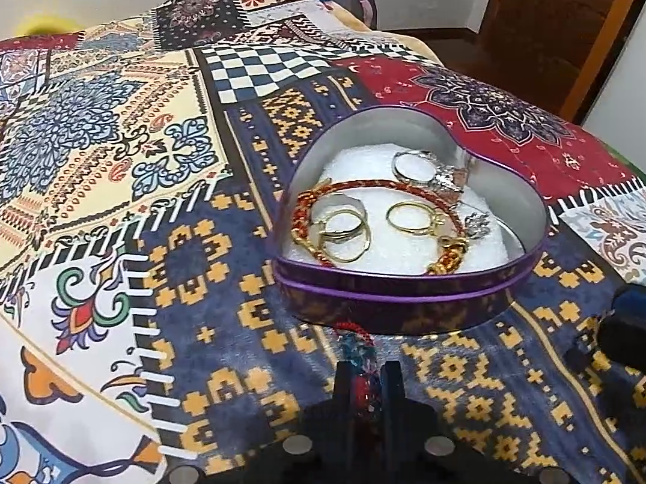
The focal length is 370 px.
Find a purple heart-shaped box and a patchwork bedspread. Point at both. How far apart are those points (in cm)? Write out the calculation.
Purple heart-shaped box: pixel (325, 296), depth ≈ 11.6 cm
Patchwork bedspread: pixel (91, 329), depth ≈ 12.1 cm
Offset across the image ≈ 10.4 cm
Depth offset = 12.1 − 11.6 = 0.5 cm
Total distance = √(offset across the image² + depth offset²) = √(10.4² + 0.5²) = 10.4 cm
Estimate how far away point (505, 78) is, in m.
1.59
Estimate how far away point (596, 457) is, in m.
0.11
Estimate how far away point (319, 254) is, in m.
0.12
